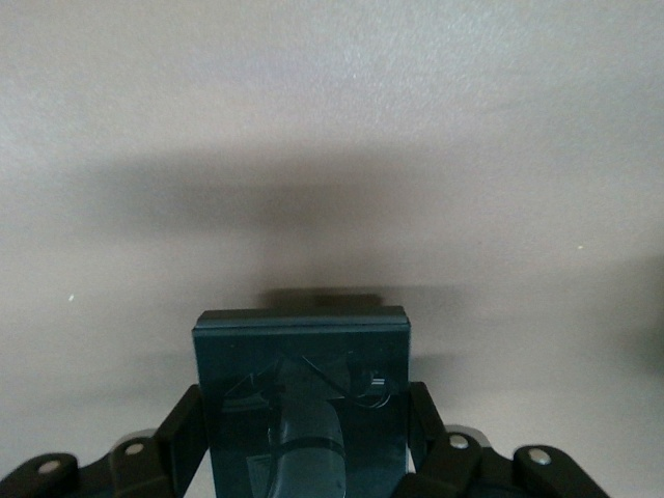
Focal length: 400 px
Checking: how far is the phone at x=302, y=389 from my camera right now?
Depth: 13.3cm.
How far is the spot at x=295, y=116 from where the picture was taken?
I'd say 14.0cm.
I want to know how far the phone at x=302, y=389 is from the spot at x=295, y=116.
I'd say 9.3cm.
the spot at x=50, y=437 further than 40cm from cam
no
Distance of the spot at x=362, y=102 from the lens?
13.8cm, roughly.
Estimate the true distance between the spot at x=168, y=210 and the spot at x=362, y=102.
It's about 8.2cm.
